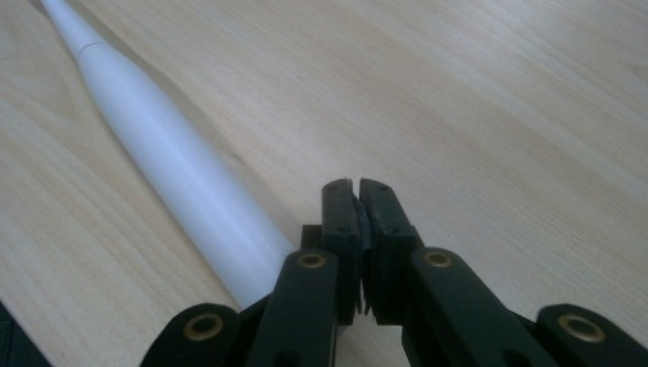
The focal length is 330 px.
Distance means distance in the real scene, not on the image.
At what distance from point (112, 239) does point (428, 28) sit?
0.169 metres

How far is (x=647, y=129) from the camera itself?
142 millimetres

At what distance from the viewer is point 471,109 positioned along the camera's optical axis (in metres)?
0.147

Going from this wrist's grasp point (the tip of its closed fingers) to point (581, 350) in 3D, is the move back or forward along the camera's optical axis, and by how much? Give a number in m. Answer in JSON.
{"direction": "back", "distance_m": 0.062}

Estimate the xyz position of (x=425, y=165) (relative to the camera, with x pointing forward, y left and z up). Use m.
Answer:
(0.139, -0.043, 0.007)

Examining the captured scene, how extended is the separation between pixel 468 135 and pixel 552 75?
0.052 metres

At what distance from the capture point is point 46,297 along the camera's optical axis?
125mm

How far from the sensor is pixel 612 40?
0.157 m

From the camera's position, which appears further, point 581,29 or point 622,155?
point 581,29

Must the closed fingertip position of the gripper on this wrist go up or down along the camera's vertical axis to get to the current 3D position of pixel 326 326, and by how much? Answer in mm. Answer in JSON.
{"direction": "down", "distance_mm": 17}

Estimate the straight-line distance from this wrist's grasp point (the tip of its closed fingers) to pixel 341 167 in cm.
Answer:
3.0

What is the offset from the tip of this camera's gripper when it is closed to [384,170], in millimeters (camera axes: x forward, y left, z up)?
(26, -16, 12)

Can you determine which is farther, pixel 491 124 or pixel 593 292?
pixel 491 124

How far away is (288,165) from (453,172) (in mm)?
69

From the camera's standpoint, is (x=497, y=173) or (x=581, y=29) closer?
(x=497, y=173)

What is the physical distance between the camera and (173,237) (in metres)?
0.132

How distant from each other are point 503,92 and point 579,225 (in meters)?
0.064

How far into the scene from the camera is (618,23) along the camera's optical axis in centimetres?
16.0

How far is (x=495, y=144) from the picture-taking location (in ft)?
0.464

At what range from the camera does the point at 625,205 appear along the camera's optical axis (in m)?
0.132

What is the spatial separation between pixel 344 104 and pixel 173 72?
0.082m

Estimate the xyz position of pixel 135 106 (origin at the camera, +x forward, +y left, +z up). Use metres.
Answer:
(0.119, 0.068, 0.028)

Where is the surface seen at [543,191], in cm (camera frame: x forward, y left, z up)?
(13.4, -8.9, -0.4)

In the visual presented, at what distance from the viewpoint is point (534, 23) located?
16.1 cm

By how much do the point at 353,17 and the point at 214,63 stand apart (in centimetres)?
7.1
